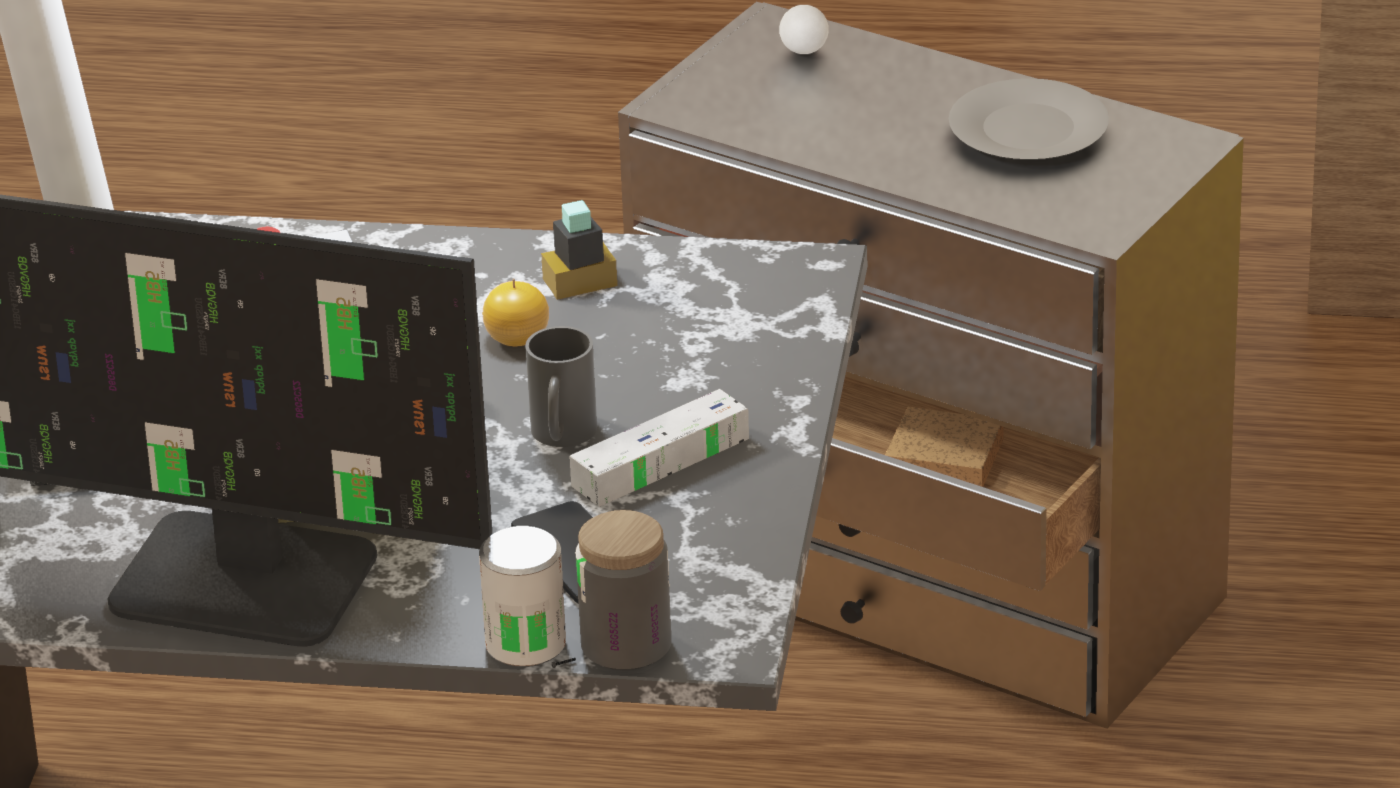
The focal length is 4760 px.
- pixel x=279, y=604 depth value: 4.4 m
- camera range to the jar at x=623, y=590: 4.3 m
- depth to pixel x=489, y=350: 4.8 m
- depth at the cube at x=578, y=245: 4.8 m
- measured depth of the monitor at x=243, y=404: 4.3 m
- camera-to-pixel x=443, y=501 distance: 4.3 m
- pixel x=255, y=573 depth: 4.4 m
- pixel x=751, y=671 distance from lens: 4.3 m
